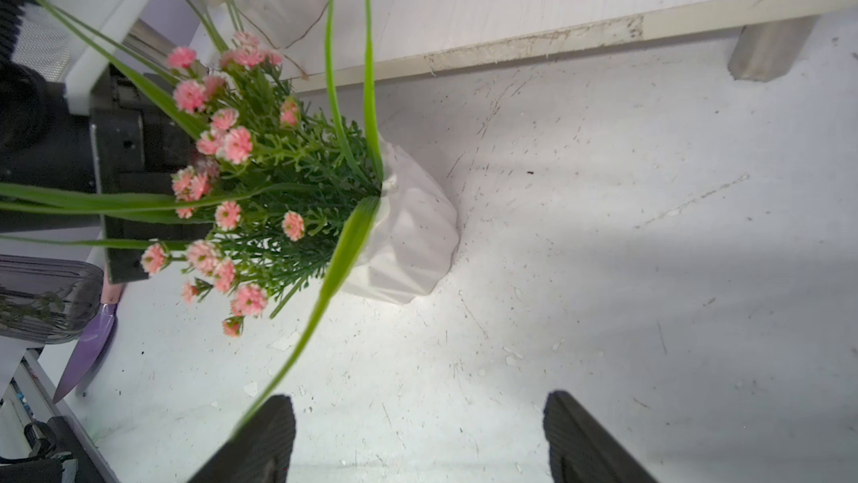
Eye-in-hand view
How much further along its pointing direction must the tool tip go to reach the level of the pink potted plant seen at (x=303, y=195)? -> ~5.5 cm
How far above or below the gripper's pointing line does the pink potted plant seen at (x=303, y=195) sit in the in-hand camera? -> up by 3.8 cm
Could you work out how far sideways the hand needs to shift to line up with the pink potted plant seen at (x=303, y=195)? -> left by 4.3 cm
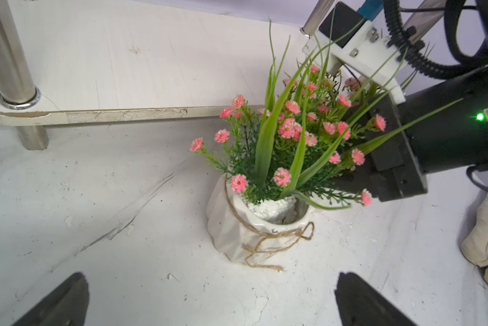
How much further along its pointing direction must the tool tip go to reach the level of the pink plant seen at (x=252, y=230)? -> ~10.7 cm
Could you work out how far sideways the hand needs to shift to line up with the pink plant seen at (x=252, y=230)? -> right by 3.2 cm
